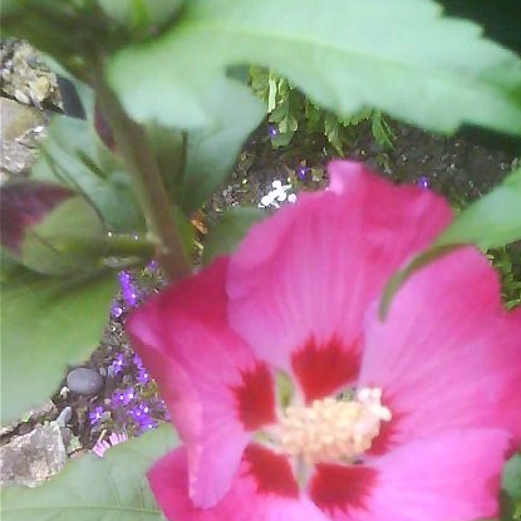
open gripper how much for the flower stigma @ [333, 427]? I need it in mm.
13 mm.
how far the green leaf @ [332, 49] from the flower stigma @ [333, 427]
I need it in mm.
101 mm.
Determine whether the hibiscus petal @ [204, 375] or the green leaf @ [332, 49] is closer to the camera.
The green leaf.
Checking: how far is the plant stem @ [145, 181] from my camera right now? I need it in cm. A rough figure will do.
31 cm.
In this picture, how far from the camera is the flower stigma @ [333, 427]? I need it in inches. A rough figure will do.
13 in.
